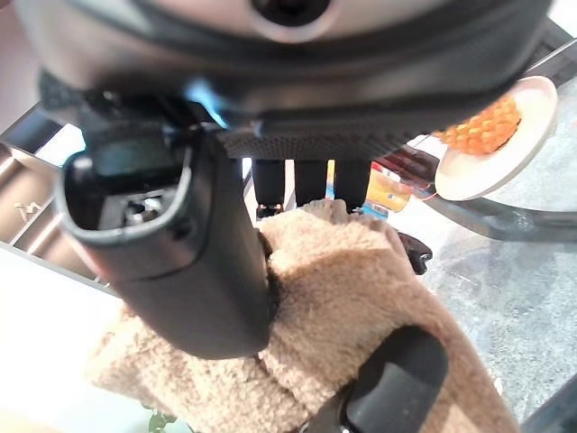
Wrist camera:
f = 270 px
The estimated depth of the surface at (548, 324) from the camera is fifty-eight centimetres.
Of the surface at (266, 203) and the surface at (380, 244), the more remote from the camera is the surface at (266, 203).
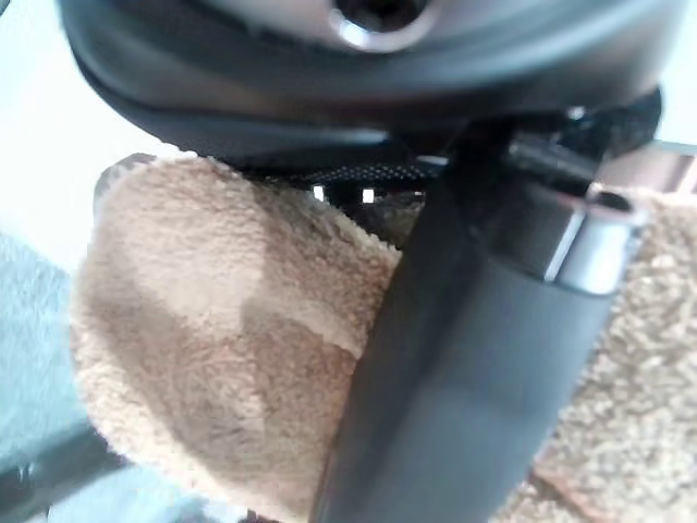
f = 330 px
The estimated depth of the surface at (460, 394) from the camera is six centimetres.
